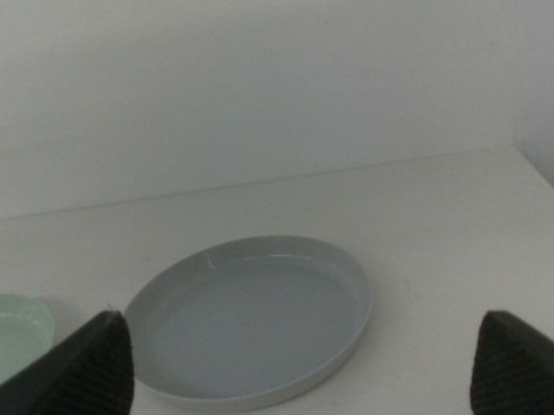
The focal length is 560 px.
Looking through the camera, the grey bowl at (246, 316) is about 42.4 centimeters away.
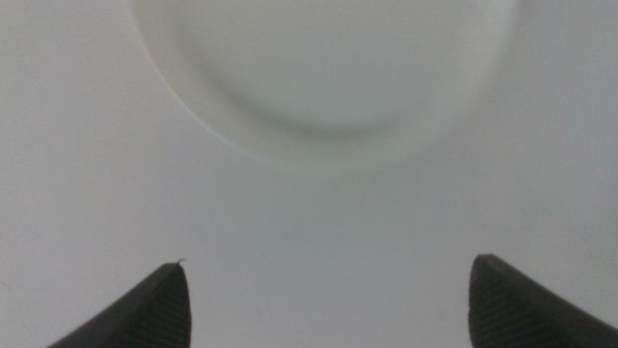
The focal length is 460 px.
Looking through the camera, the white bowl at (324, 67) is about 24.6 centimeters away.
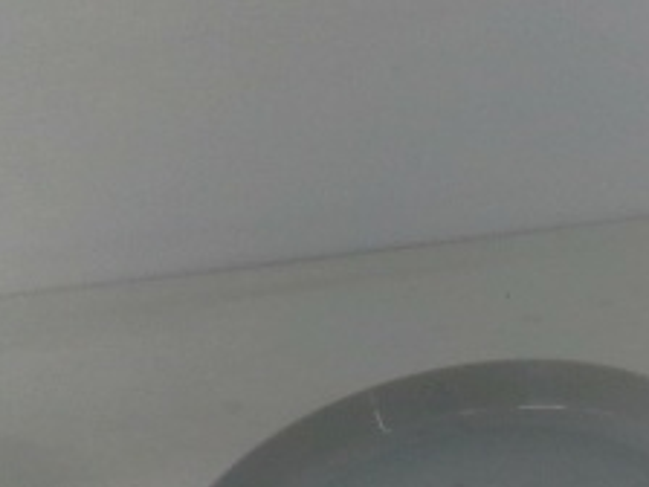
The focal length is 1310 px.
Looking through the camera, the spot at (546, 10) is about 59.6 centimeters away.
